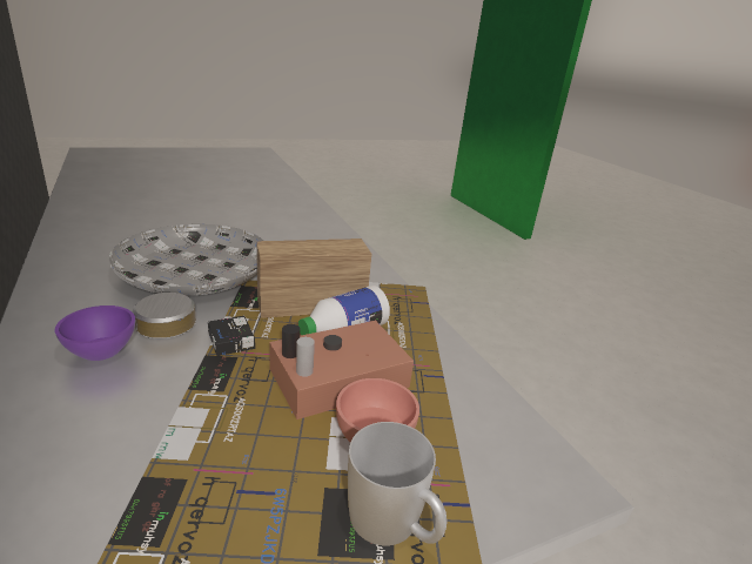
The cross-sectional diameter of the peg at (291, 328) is 2.3 centimetres.
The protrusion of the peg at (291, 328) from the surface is 3.8 centimetres.
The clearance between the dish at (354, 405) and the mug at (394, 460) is 2.7 centimetres.
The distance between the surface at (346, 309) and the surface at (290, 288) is 11.0 centimetres.
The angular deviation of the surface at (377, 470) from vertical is 7 deg.
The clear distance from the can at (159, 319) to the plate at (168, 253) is 0.9 centimetres.
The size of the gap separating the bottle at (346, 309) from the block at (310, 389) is 0.6 centimetres.
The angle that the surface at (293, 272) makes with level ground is 90 deg.
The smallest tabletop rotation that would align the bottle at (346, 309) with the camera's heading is 48 deg.
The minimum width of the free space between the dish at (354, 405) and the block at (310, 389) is 0.5 centimetres.
